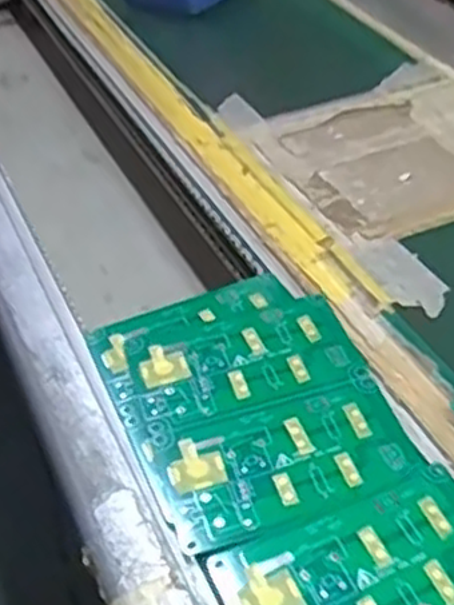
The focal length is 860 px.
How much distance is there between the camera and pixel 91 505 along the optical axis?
0.46 metres

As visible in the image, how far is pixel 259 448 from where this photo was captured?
471 mm

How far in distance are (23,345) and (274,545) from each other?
22.9 cm

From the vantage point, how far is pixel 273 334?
0.54 meters

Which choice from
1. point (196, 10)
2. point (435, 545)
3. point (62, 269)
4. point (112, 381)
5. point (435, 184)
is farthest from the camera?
point (196, 10)

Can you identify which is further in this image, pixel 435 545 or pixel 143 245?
pixel 143 245

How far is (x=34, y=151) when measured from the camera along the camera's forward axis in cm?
97.6

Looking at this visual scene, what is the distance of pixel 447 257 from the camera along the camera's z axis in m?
0.59

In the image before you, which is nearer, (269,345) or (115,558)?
(115,558)

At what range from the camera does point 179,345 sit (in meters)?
0.54

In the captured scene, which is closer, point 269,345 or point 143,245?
point 269,345

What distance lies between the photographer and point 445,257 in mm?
591

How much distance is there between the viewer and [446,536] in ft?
1.37

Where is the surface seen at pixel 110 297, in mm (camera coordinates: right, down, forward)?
(-105, -4, 779)

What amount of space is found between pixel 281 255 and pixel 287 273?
20mm

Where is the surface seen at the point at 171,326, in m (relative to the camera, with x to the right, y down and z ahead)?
(-0.036, 0.016, 0.556)

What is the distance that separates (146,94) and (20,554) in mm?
1012

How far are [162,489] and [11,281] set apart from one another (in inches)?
8.98

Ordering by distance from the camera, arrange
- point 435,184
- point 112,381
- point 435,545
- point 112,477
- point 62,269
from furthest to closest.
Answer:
1. point 62,269
2. point 435,184
3. point 112,381
4. point 112,477
5. point 435,545

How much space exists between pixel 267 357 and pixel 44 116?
62.2cm

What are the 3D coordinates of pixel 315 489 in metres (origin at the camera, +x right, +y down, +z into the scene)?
(0.047, 0.099, 0.446)

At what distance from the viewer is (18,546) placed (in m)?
1.54

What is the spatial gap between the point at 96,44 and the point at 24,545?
0.97 m
